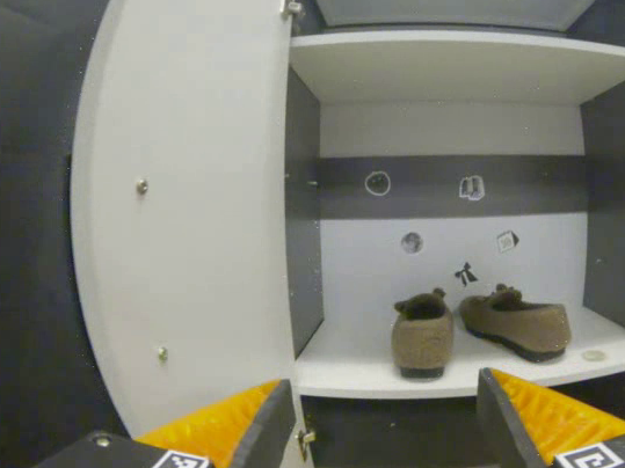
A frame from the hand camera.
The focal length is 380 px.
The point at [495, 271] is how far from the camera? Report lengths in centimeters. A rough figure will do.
54 centimeters
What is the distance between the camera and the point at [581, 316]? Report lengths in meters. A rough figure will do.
0.47 meters
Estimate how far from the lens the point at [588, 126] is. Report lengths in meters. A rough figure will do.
0.45 meters
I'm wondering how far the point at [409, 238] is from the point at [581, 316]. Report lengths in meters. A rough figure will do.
0.33 meters
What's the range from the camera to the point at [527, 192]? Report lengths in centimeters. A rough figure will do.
51 centimeters
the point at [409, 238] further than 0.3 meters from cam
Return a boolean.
True
